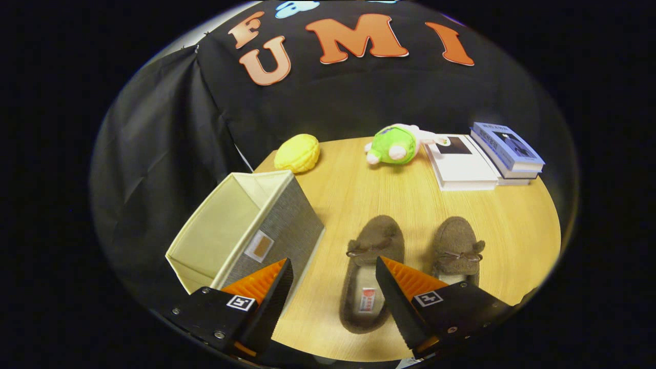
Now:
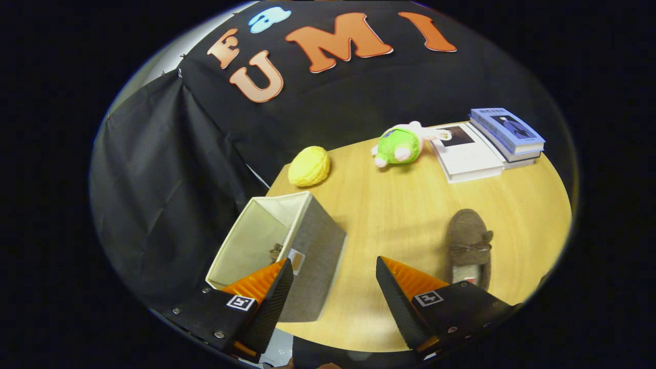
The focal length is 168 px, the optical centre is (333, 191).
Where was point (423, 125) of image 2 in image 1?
[422, 129]
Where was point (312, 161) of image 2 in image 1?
[302, 147]
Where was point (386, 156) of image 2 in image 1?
[379, 153]
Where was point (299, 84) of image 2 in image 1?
[306, 73]
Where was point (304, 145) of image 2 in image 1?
[297, 133]
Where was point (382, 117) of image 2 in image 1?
[381, 118]
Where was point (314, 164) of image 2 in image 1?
[303, 151]
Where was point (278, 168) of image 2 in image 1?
[265, 153]
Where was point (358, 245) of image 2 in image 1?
[335, 241]
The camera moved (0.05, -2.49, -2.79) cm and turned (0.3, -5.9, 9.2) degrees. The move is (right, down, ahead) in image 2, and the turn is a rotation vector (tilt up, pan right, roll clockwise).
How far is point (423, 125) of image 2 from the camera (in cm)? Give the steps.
In image 1: (422, 129)
Lens distortion: too large to triangulate
Depth ~ 58.2 cm
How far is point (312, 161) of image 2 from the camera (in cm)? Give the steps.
In image 1: (302, 147)
Lens distortion: too large to triangulate
Depth ~ 54.5 cm
